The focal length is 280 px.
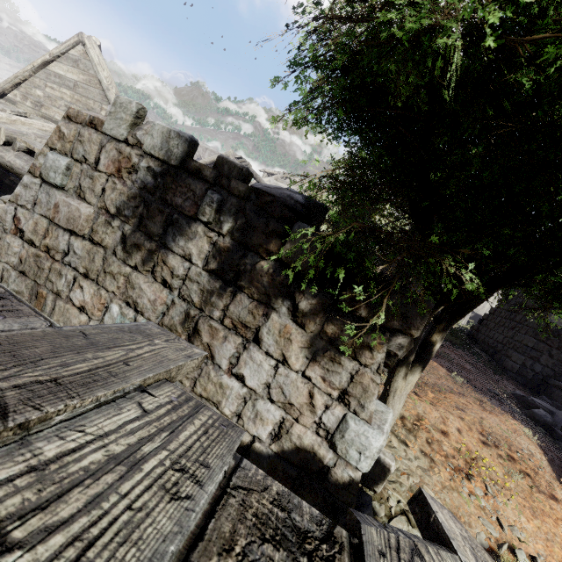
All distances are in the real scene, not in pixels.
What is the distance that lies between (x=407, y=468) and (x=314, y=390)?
7.84ft

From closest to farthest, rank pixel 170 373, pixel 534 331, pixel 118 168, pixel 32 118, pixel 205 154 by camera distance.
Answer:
pixel 170 373
pixel 118 168
pixel 32 118
pixel 534 331
pixel 205 154

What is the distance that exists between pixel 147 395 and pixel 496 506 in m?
5.38

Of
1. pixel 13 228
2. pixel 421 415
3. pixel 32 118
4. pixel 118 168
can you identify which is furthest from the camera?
pixel 32 118

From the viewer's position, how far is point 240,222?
9.33 feet

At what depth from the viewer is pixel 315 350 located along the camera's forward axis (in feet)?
8.72

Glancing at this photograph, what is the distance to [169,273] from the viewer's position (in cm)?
311

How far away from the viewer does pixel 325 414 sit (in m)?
2.66

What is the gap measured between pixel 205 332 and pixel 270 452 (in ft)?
4.54

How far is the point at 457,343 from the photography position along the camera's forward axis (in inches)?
505

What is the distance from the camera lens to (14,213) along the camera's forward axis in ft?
12.2

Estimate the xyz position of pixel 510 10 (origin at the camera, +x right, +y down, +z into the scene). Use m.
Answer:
(0.91, -1.07, 1.11)

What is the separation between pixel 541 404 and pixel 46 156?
46.0ft

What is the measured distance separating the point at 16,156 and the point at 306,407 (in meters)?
8.86

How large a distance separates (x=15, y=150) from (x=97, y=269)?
6.37 metres

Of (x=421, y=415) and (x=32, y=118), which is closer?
(x=421, y=415)

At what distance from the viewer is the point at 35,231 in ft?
11.9

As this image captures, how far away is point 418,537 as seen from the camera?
3.96ft

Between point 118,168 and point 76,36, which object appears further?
point 76,36

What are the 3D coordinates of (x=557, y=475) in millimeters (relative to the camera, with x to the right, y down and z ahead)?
(5202, 3664, 5293)

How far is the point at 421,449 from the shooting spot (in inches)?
172

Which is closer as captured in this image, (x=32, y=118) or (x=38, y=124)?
(x=38, y=124)

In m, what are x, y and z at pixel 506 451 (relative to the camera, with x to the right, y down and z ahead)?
(3.88, 2.94, 4.84)
